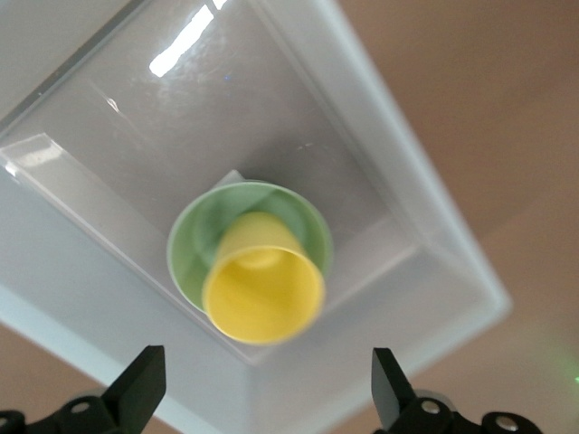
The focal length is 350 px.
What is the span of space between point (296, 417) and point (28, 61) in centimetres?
32.6

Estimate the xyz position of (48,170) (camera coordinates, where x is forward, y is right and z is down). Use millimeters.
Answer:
(260, -183, -38)

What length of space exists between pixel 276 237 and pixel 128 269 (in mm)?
152

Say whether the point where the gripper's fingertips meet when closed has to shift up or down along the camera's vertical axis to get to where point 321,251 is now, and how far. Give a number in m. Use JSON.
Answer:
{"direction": "up", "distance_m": 0.038}

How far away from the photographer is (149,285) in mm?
311

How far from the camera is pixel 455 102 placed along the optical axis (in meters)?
0.286

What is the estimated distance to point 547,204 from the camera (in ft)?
1.111

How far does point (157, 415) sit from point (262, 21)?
0.285 metres

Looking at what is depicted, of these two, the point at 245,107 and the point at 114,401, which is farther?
the point at 245,107

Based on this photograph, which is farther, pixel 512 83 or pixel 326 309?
pixel 326 309

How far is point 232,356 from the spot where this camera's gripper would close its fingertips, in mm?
206

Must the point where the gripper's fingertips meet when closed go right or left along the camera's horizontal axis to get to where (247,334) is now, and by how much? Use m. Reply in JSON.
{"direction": "left", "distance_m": 0.021}

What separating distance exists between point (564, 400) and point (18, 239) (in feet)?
2.094

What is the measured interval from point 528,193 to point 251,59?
0.281m

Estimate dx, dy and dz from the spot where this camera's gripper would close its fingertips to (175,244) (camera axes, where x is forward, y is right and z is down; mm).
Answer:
(96, -77, -45)

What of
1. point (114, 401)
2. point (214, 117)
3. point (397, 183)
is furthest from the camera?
point (397, 183)

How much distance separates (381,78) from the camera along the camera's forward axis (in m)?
0.270

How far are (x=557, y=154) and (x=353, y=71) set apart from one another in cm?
25.4

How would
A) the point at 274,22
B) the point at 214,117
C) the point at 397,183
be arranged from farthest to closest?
1. the point at 397,183
2. the point at 214,117
3. the point at 274,22

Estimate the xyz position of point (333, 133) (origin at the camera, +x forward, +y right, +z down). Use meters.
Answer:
(0.281, 0.033, -0.070)

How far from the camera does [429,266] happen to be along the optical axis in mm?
314

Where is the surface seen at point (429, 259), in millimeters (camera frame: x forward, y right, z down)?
(319, 125, 36)

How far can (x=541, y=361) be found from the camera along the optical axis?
429mm

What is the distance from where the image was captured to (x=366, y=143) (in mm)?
283

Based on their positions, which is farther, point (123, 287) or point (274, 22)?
point (123, 287)

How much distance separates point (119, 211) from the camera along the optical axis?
0.281 metres

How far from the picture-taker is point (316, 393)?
0.960 ft
